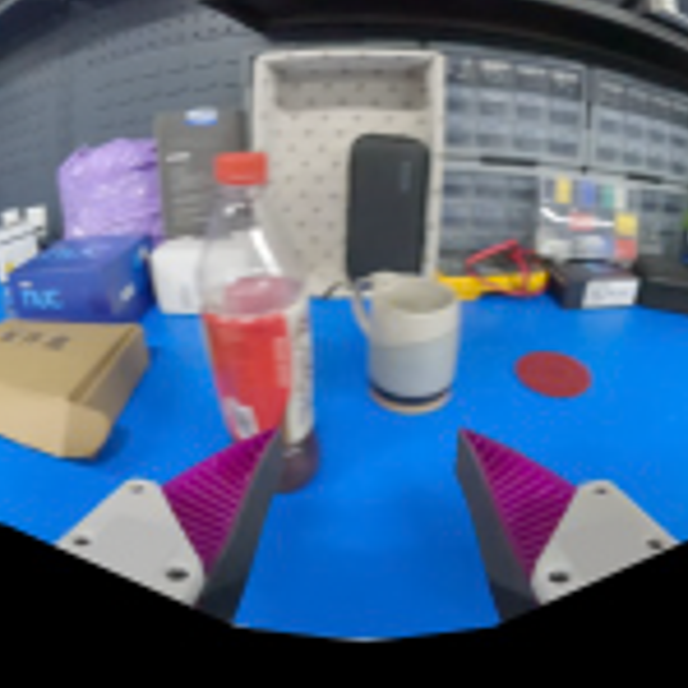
greater camera distance (the spot at (182, 533), the spot at (168, 76)): The spot at (168, 76).
spatial distance the spot at (168, 76) to the spot at (597, 417): 943 mm.
the spot at (394, 339) depth (from camera): 336 mm.
farther from viewpoint the spot at (597, 417) vs the spot at (565, 85): The spot at (565, 85).
the spot at (450, 464) camera depth: 312 mm.
